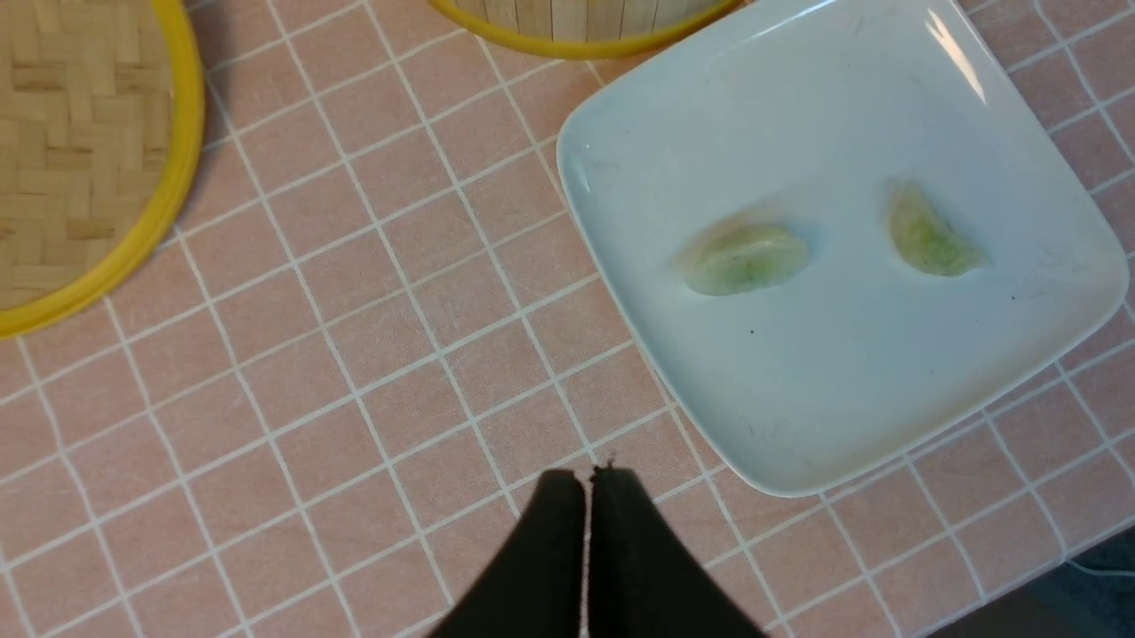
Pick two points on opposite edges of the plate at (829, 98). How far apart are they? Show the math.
Actual size ≈ 23.8 cm
Opposite edges: (641, 343), (1024, 103)
Apparent size = √((1024 - 641)² + (343 - 103)²) = 452 px
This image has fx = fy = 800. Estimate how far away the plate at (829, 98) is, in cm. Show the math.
Depth = focal length · actual size / apparent size = 800 · 23.8 / 452 = 42.1 cm
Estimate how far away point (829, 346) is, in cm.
41.6
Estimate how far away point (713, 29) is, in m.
0.424
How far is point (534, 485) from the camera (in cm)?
40.7
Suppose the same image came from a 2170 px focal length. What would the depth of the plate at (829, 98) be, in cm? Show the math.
Depth = focal length · actual size / apparent size = 2170 · 23.8 / 452 = 114.3 cm
